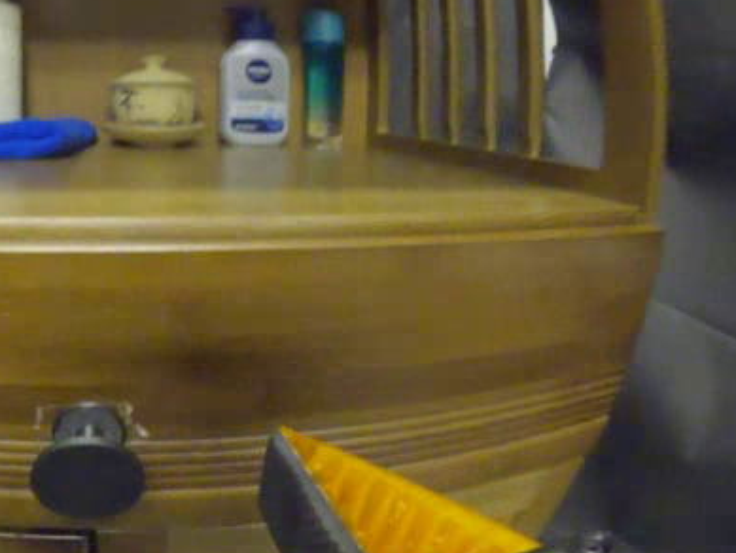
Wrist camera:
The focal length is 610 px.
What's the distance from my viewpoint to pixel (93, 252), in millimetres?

The camera is 185 mm from pixel (93, 252).

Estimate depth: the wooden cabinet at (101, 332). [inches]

About 7.7 in from the camera.

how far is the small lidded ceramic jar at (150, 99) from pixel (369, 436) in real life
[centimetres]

approx 37.0 cm

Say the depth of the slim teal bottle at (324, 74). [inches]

Estimated at 22.6 in.

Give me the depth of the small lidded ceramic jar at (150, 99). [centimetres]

That's 46.3 cm.

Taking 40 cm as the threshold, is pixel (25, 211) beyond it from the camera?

No

